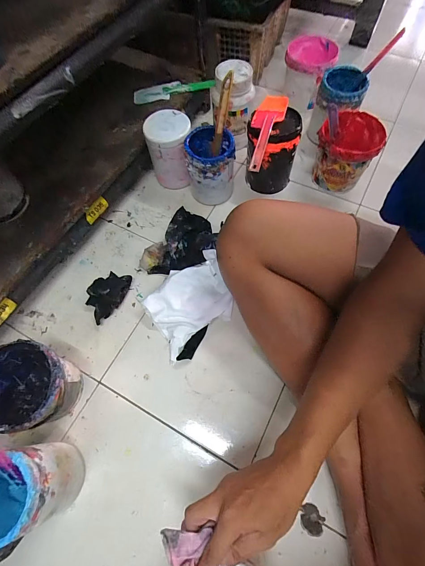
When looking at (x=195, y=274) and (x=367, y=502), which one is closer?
(x=367, y=502)

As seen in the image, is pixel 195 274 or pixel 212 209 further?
pixel 212 209

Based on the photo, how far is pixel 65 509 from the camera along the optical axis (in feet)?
1.485

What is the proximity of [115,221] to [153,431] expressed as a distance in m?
0.463

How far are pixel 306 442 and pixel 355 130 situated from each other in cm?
63.1

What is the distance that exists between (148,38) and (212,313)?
27.32 inches

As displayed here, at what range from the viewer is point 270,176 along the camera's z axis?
2.244 feet

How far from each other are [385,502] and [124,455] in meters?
0.381

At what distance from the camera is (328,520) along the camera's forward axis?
0.433 meters

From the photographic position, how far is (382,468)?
0.360 meters

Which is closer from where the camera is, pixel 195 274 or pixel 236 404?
pixel 236 404

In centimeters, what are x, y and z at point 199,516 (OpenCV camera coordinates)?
(-1.4, 25.6, 31.6)

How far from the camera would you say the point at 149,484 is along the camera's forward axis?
1.520 ft

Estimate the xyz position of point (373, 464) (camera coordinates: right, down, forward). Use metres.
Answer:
(0.205, 0.231, 0.366)

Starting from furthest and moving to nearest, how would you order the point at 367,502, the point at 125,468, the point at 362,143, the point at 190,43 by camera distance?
1. the point at 190,43
2. the point at 362,143
3. the point at 125,468
4. the point at 367,502

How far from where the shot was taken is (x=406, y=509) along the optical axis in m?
0.325

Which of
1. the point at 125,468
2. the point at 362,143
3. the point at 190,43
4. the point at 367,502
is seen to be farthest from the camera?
the point at 190,43

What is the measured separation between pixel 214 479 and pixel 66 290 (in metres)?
0.456

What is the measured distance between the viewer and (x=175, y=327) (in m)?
0.543

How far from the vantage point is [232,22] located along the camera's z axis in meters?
0.690

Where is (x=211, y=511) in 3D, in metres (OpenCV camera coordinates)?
(-0.001, 0.250, 0.316)

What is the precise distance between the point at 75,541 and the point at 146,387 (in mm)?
237

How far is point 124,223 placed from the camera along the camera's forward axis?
0.680 meters
